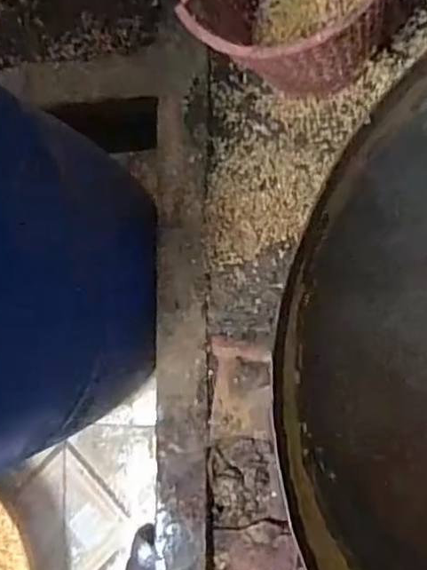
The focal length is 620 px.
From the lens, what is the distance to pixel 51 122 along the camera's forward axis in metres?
0.978

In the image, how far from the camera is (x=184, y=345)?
1.032m

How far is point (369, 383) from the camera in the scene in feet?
2.540

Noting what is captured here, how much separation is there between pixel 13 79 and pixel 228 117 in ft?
1.309

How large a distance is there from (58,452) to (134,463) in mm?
156

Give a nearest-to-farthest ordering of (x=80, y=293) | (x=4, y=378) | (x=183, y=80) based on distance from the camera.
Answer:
(x=4, y=378) < (x=80, y=293) < (x=183, y=80)

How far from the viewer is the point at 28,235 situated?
90.1 cm

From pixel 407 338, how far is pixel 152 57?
0.651m

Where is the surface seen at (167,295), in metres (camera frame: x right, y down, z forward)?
(-0.073, 0.017, 1.049)

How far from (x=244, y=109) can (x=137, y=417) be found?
0.622 meters

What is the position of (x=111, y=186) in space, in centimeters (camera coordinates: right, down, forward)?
(-16.4, -16.1, 105.1)

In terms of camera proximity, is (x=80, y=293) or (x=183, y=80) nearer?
(x=80, y=293)

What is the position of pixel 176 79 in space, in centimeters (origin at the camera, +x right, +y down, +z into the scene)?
(-5.9, -34.5, 106.4)

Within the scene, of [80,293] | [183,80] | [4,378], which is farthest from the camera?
[183,80]

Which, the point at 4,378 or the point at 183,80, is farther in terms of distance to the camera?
the point at 183,80

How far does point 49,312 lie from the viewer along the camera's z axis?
0.922 m

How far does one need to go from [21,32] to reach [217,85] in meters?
0.378

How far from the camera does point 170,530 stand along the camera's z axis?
1.044 metres

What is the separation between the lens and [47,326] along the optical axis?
921mm

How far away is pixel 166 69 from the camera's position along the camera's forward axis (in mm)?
1073

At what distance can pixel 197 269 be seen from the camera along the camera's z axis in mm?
1046

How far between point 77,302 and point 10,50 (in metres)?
0.507
